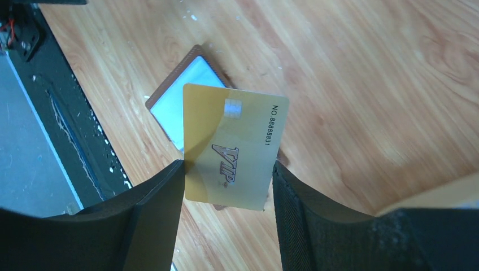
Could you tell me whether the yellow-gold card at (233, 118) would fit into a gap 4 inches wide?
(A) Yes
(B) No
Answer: A
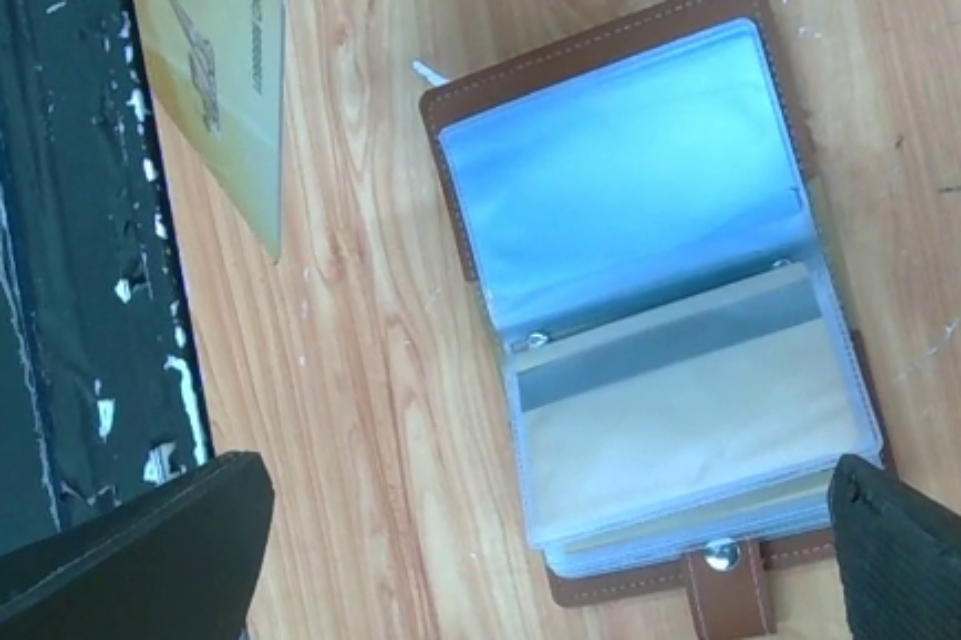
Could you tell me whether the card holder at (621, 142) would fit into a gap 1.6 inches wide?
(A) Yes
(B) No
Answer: B
